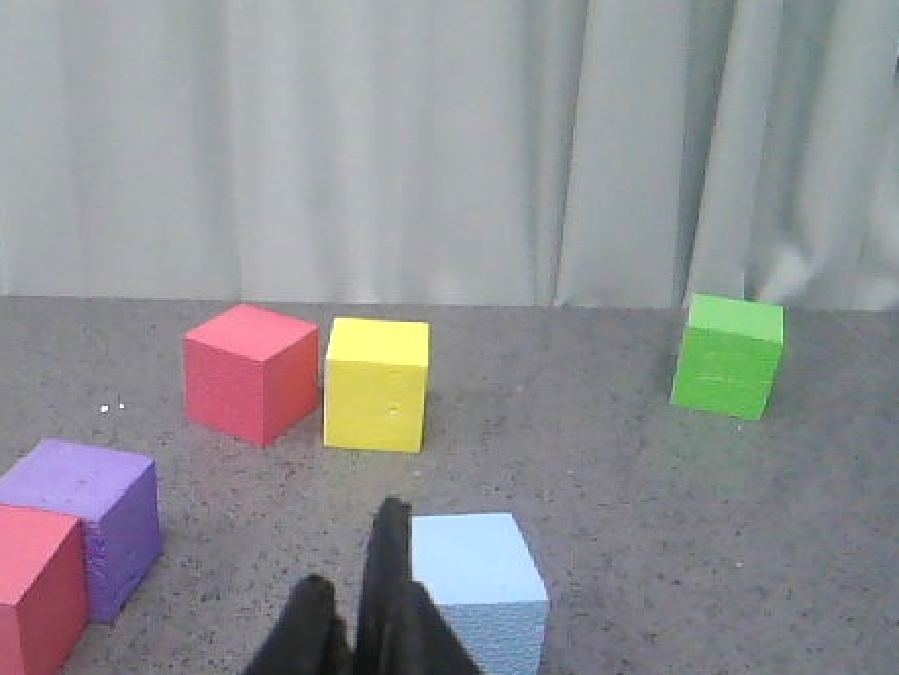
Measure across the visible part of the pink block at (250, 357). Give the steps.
Real size ≈ 8.9 cm
Endpoints: (250, 306), (250, 441)
Size in the image = 441 - 306 = 135 px
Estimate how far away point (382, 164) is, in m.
0.764
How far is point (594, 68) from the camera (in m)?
0.726
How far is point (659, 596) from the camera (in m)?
0.506
